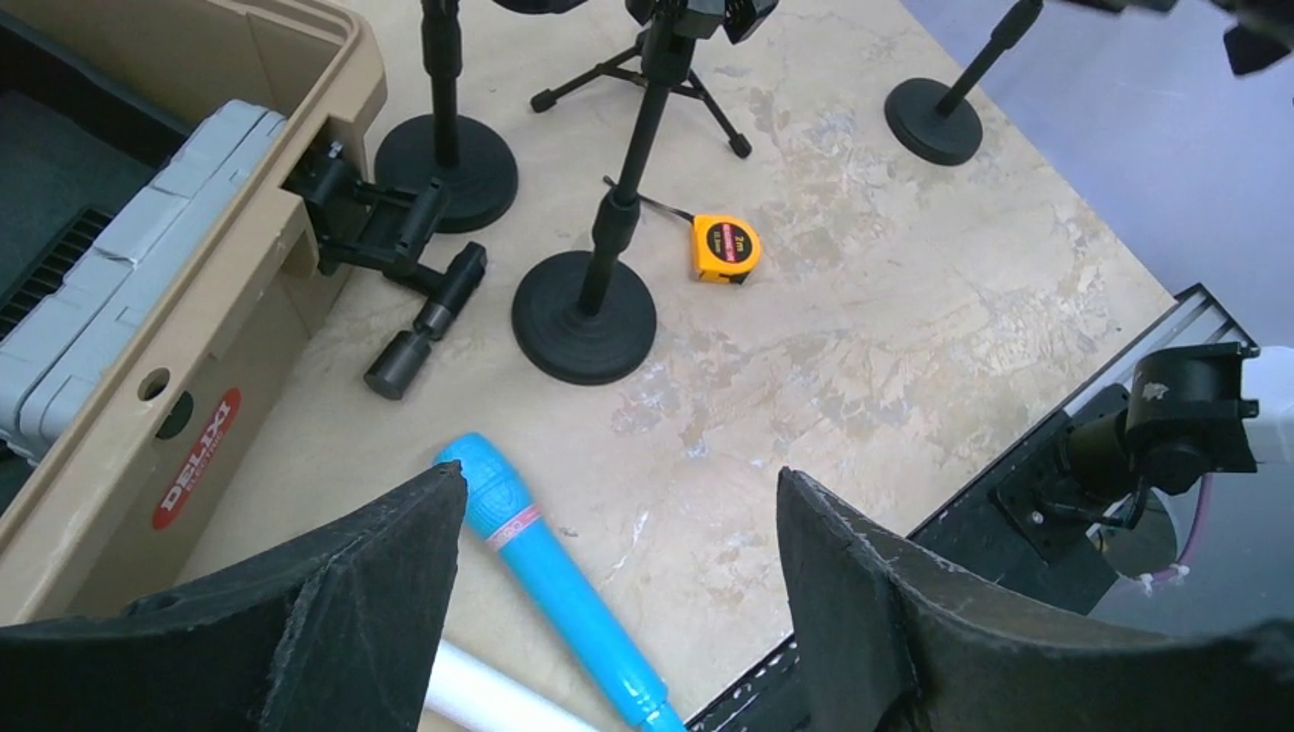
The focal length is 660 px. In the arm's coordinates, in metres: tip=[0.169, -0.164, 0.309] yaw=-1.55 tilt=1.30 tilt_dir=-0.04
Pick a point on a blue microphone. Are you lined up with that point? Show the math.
Blue microphone: pixel (505, 519)
Where the gripper would land if it went straight down: (538, 608)
Offset right in the picture ≈ -0.024 m
Offset up in the picture ≈ 0.049 m
Picture right, in the arm's axes = (cos(yaw), sin(yaw)) = (cos(-1.55), sin(-1.55)) = (0.021, -1.000)
Picture up, in the arm's axes = (-sin(yaw), cos(yaw)) = (1.000, 0.021)
Move = offset right × picture right + offset up × picture up = -0.024 × (0.021, -1.000) + 0.049 × (1.000, 0.021) = (0.048, 0.025) m
Target = tip + move = (0.169, -0.164) + (0.048, 0.025) = (0.217, -0.139) m
Distance to move = √(0.048² + 0.025²) = 0.054 m
Lined up (within 0.02 m)? 0.054 ≥ 0.02, so no
